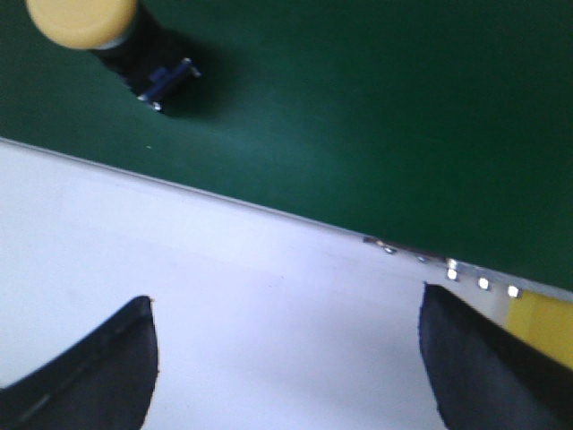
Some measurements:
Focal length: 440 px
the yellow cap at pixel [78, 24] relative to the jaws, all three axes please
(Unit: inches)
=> Head 2.8 inches left, 2.9 inches up and 2.4 inches forward.
